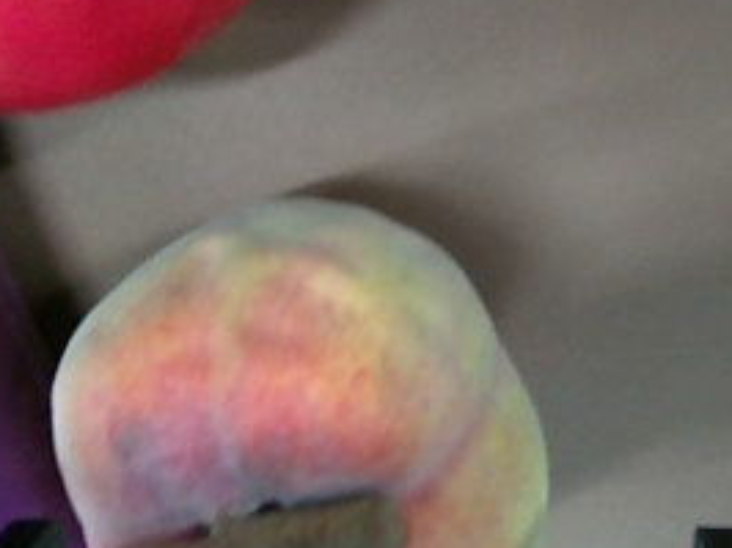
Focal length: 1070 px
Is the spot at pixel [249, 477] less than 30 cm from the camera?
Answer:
Yes
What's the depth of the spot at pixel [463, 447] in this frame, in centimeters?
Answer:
Looks like 15.1 cm.
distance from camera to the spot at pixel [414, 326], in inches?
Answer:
Looks like 5.9 in.
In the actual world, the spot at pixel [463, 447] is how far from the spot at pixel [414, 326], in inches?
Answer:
My estimate is 0.7 in.
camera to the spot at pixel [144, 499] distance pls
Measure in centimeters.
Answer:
Its depth is about 15.4 cm.
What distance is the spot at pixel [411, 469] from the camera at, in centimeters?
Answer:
Looks like 14.8 cm.
